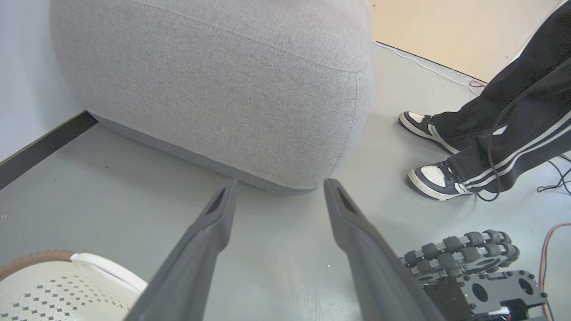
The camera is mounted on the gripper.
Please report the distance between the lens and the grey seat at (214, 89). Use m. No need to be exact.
0.30 metres, roughly.
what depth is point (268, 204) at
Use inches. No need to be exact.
Roughly 19 inches.
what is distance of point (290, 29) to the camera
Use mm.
It's about 279 millimetres away.
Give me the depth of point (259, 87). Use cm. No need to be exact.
Point (259, 87) sits about 28 centimetres away.
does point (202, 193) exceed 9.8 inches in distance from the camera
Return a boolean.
True
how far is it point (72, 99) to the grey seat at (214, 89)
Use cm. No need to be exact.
I'd say 40 centimetres.
